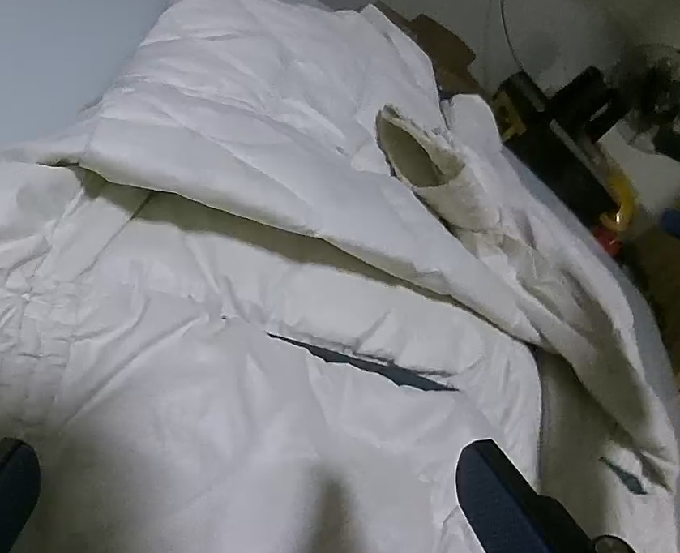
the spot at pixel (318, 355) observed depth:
19.4 centimeters
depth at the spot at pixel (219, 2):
29.5 centimeters
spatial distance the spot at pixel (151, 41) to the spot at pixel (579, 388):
34.9 centimeters
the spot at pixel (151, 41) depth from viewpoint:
24.3 centimeters
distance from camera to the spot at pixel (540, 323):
29.3 centimeters
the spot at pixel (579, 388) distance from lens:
31.9 centimeters
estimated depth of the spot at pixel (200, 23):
26.8 centimeters
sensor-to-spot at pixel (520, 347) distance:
29.4 centimeters
